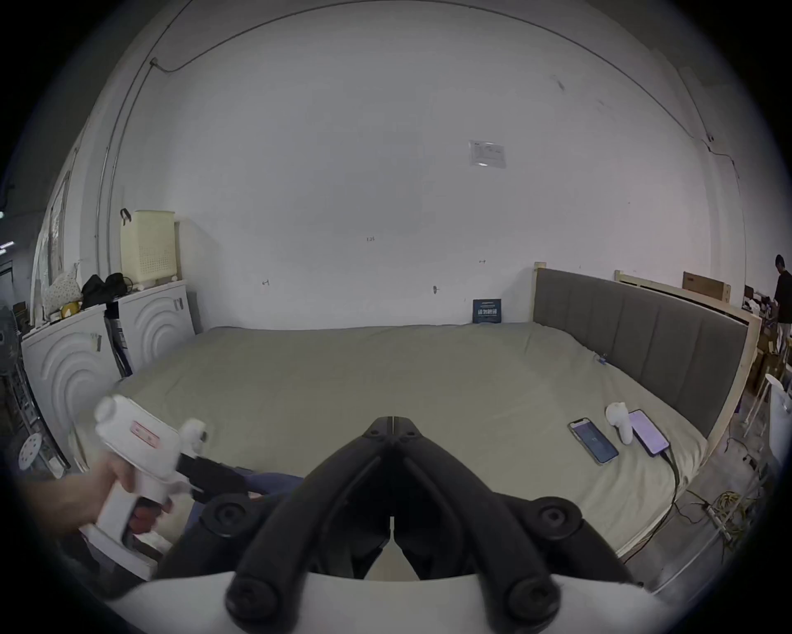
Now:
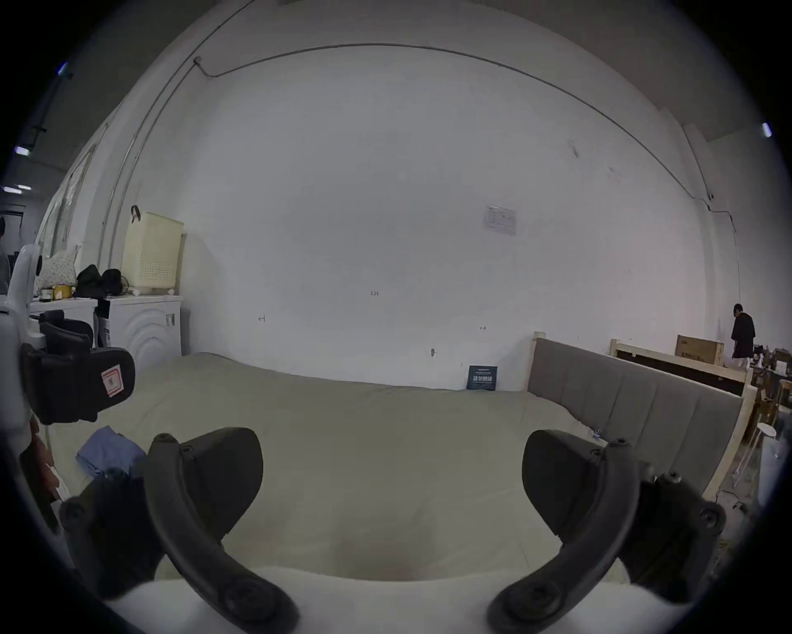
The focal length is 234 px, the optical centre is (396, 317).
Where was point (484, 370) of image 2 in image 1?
[488, 303]
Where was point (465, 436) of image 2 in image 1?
[471, 364]
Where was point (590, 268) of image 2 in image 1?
[587, 198]
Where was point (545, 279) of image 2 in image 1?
[541, 210]
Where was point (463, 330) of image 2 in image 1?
[462, 265]
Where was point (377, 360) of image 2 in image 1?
[381, 303]
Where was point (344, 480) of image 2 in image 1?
[356, 412]
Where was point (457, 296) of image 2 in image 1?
[452, 233]
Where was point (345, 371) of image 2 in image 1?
[351, 319]
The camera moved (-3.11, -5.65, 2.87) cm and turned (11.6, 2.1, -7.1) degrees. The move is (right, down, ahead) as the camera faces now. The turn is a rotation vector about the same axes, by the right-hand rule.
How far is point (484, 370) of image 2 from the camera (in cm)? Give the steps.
Same point in image 1: (488, 303)
Lens distortion: small
With the camera's turn undone = (488, 303) rotated by (-11.6, -2.1, 7.1) degrees = (477, 361)
Parallax in y = 361 - 370 = -9 px, too small to triangulate
Depth ≈ 125.0 cm
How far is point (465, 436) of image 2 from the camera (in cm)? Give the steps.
Same point in image 1: (471, 364)
Lens distortion: too large to triangulate
Depth ≈ 69.8 cm
